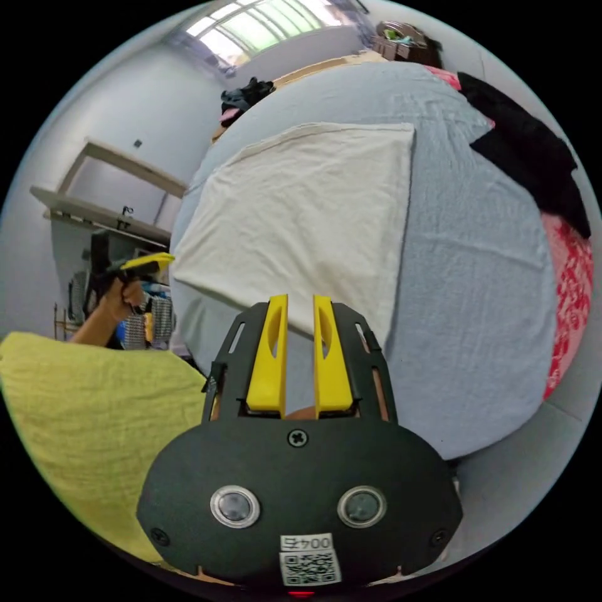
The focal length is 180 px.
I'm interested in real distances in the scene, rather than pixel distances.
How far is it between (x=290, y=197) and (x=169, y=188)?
334.1 centimetres

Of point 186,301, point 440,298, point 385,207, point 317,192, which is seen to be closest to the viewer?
point 440,298

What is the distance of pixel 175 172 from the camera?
1932 millimetres

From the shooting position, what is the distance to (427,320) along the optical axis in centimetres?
19.6

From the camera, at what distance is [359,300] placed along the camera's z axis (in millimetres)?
241

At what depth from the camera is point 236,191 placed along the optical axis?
16.82 inches

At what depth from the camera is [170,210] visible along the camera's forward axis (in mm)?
2612

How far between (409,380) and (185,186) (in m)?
3.585

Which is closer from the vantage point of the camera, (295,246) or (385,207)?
(385,207)

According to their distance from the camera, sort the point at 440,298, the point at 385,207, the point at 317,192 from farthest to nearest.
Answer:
the point at 317,192 → the point at 385,207 → the point at 440,298

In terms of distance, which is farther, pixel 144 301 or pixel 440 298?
pixel 144 301

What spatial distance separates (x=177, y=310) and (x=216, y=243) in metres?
0.267

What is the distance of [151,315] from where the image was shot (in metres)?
1.233

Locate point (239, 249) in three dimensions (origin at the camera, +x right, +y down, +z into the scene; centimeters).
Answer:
(-14.4, -13.0, 37.6)

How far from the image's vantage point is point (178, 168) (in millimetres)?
1946

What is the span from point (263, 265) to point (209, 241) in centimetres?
25.4

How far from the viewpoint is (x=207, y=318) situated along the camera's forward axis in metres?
0.408

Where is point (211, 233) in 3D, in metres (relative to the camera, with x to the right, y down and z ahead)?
(-0.269, -0.216, 0.452)

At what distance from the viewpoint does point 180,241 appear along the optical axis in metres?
0.554

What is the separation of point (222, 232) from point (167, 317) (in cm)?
143.7

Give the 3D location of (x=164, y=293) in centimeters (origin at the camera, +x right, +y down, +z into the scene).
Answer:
(-137.8, -13.7, 144.1)

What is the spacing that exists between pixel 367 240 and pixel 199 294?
0.435 metres

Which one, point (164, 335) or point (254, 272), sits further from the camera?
point (164, 335)
